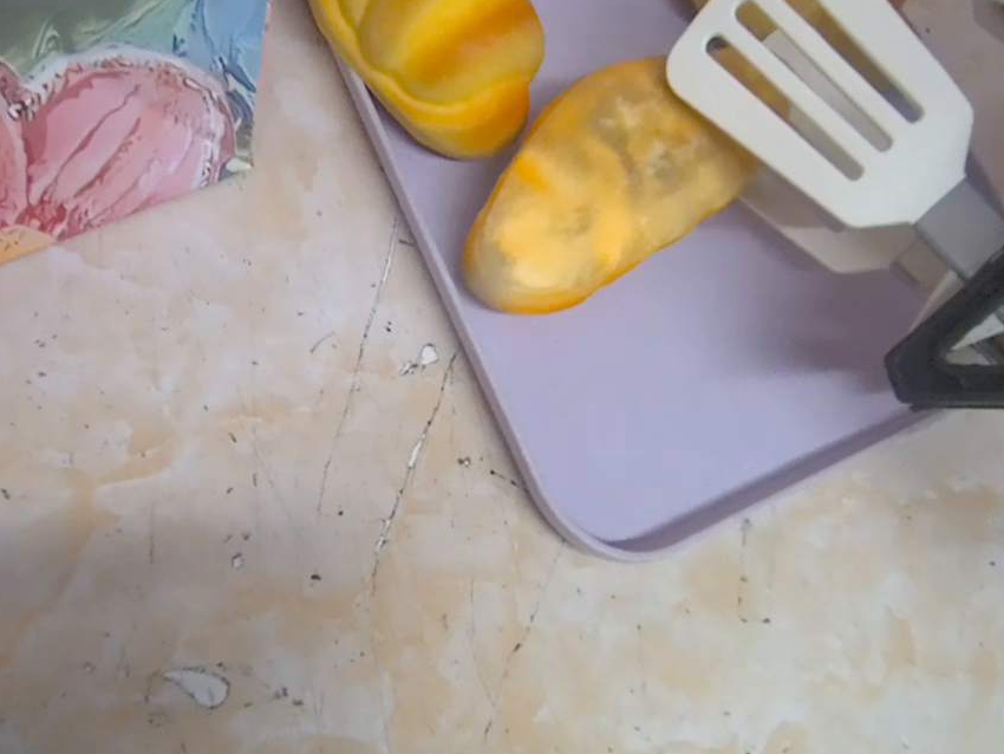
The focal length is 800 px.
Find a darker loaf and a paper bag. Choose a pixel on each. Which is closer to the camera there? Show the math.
Darker loaf: at (602, 187), depth ≈ 25.3 cm
Paper bag: at (0, 15), depth ≈ 15.5 cm
Compare the depths: 15.5 < 25.3
Closer to the camera: paper bag
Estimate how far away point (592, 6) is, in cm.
32.5
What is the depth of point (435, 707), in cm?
22.7
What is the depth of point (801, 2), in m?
0.239
